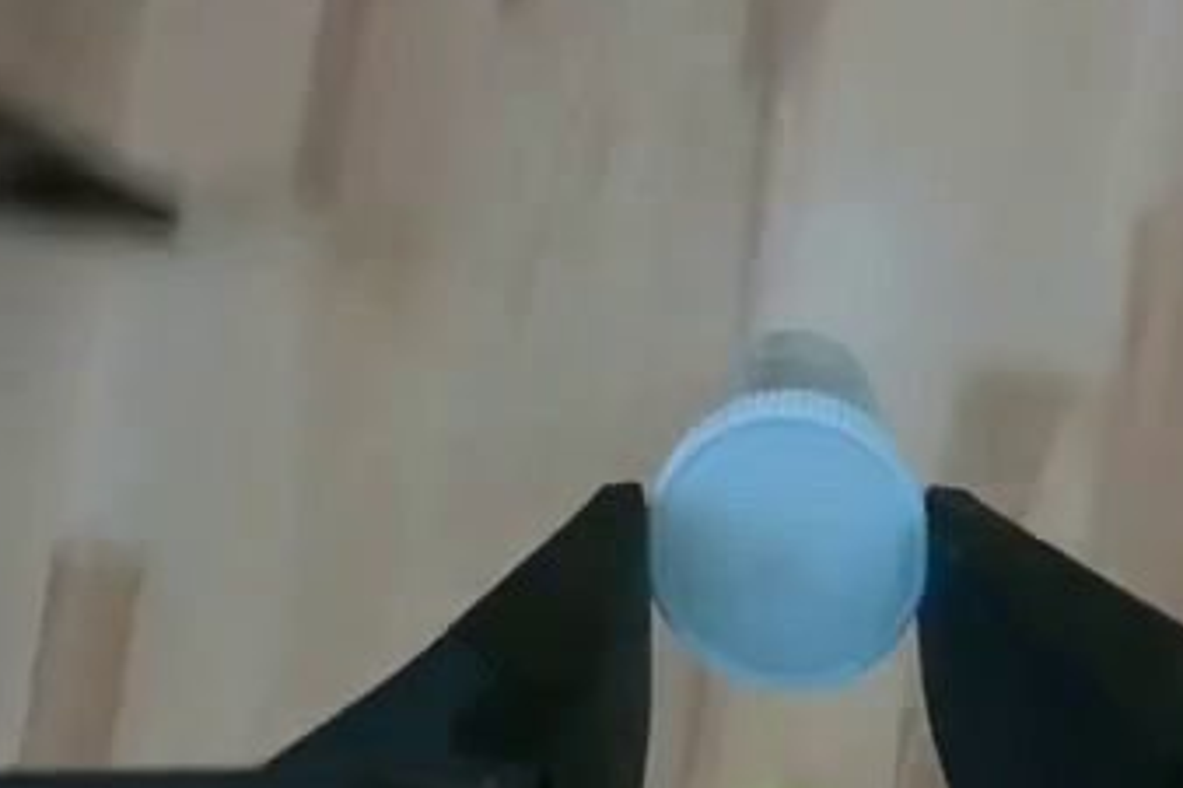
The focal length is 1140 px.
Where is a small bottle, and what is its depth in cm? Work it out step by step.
Pixel: (785, 541)
Edge pixels: (649, 507), (925, 507)
Span in the image = 925 − 649 = 276 px
Real span ≈ 2.4 cm
Distance = focal length × real span ÷ span in the image = 1140 × 2.4 ÷ 276 = 9.9 cm
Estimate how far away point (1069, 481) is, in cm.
29.8
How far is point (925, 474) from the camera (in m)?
0.295
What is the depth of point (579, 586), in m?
0.082
